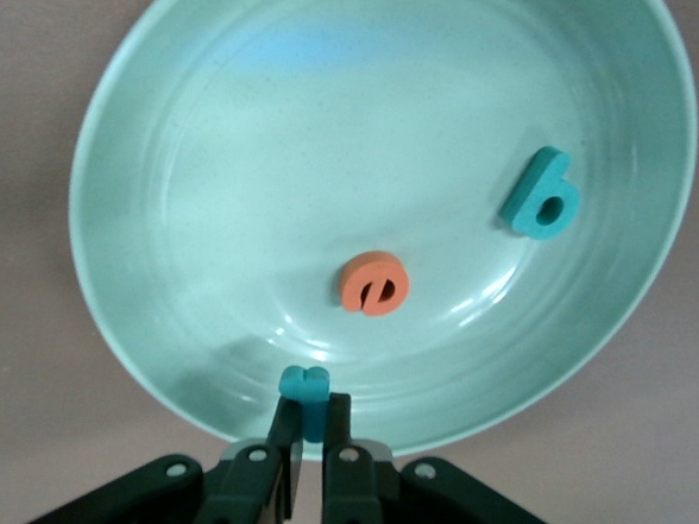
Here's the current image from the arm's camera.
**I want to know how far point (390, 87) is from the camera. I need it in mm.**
141 millimetres

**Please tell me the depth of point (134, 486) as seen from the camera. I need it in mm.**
105 millimetres

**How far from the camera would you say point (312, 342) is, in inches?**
7.4 inches

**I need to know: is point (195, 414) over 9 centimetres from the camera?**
Yep

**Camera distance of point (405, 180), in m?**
0.159 metres

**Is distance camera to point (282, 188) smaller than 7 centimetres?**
Nope

